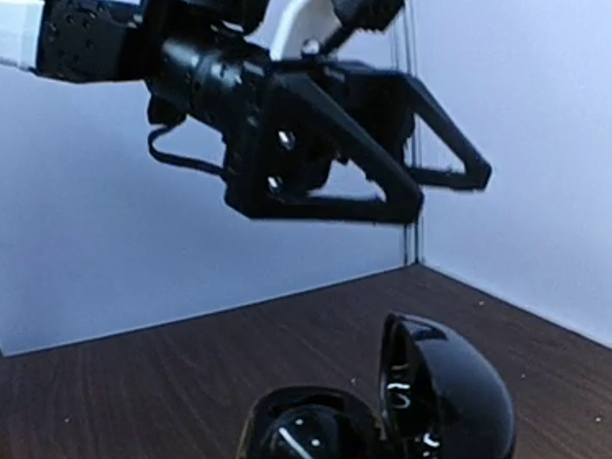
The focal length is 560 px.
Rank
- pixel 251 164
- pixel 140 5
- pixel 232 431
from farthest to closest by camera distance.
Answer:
pixel 232 431, pixel 140 5, pixel 251 164

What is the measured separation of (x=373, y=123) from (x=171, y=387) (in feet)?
1.382

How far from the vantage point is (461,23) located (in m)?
0.790

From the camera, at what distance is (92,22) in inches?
12.02

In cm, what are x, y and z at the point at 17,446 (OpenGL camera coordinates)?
(-29.4, -22.2, -48.6)

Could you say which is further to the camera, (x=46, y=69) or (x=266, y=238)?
(x=266, y=238)

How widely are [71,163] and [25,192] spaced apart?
78mm

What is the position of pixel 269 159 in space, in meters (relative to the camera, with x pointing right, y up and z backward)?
(-0.016, 0.030, -0.239)

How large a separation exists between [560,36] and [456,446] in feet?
2.258

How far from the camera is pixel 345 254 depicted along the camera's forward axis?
958mm

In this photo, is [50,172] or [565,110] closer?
[565,110]

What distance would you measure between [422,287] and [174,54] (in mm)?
627

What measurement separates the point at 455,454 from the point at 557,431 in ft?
1.551

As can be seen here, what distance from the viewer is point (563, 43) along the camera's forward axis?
0.626m

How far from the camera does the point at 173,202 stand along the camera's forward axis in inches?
31.93

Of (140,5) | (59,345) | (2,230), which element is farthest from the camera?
(59,345)

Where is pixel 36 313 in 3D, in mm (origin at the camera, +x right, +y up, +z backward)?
(-397, -125, -752)

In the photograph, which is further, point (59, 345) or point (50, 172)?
point (59, 345)

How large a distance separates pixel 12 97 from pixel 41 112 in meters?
0.048

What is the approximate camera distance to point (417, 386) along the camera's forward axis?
88mm

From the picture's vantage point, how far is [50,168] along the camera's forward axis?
0.722 meters

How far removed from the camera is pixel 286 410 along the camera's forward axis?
0.269ft

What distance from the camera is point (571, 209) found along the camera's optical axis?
66.6 cm
